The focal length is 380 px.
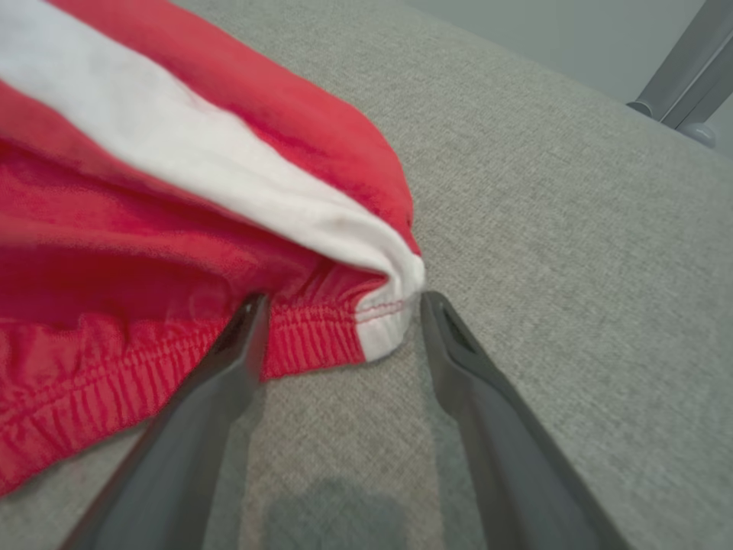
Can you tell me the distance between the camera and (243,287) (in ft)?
0.320

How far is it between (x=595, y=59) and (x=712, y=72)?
109 mm

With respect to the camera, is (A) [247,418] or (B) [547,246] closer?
(A) [247,418]

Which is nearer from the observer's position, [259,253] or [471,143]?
[259,253]

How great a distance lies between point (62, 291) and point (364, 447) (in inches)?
3.34

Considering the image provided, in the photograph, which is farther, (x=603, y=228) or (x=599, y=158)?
(x=599, y=158)

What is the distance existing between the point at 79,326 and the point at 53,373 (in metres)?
0.013

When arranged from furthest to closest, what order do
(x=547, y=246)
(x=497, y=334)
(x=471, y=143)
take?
(x=471, y=143) → (x=547, y=246) → (x=497, y=334)

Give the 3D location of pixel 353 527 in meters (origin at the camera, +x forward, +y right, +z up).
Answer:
(0.087, -0.003, -0.058)

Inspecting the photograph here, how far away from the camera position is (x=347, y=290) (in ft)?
0.322

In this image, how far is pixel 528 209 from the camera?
146 mm

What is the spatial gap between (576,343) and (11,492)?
15.6 cm

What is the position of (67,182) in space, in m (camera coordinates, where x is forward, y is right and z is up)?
(0.086, -0.075, 0.023)

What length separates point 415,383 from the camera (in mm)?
105

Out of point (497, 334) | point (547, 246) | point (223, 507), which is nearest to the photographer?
point (223, 507)

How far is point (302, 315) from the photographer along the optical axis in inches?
3.96

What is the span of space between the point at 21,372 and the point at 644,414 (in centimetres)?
16.4

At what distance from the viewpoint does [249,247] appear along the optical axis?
92mm

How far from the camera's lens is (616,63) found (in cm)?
43.2

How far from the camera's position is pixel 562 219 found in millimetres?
146

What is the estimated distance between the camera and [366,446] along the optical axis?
9.6 centimetres

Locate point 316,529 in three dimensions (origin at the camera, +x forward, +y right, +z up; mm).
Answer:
(86, -11, -59)

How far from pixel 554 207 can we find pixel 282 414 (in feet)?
0.404
